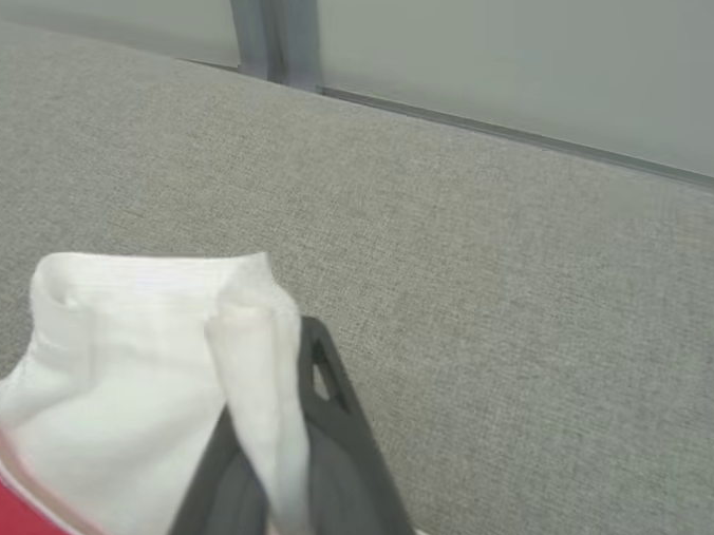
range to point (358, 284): 242 mm
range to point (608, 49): 541 mm
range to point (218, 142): 288 mm
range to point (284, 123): 302 mm
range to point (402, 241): 257 mm
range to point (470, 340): 232 mm
